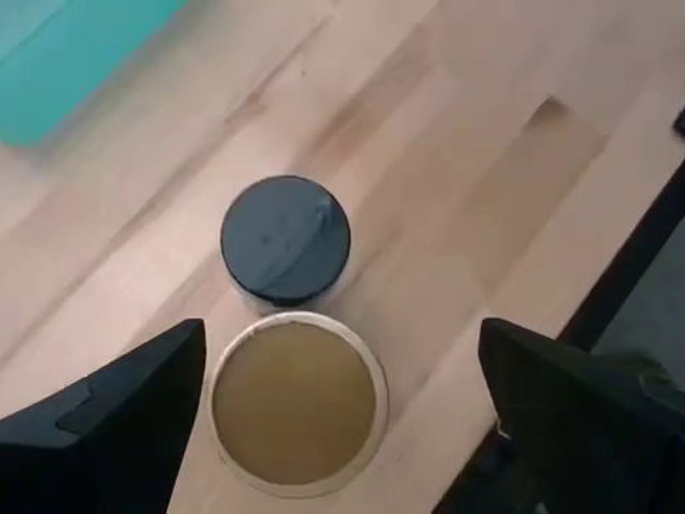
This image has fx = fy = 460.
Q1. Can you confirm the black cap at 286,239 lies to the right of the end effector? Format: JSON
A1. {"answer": false}

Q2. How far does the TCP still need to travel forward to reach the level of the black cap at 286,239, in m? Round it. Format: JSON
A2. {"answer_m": 0.05}

